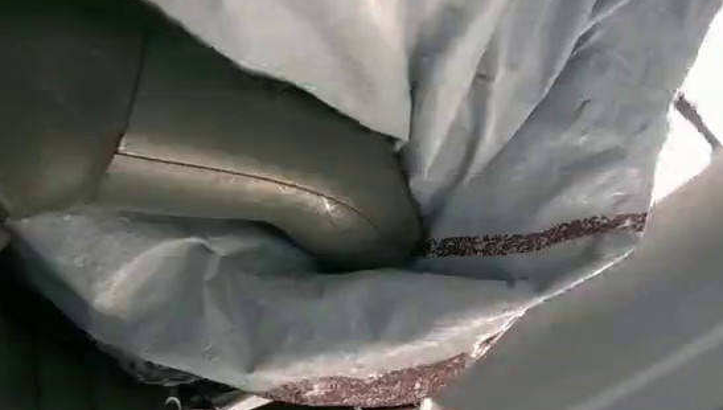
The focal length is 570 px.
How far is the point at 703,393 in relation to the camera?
8.005 ft

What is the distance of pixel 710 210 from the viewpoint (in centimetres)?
227.8

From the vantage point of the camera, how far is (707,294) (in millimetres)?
2362

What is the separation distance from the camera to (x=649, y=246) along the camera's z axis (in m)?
2.416

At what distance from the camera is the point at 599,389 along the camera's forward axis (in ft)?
8.721

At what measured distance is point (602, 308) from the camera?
256.8 centimetres

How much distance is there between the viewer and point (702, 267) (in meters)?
2.347
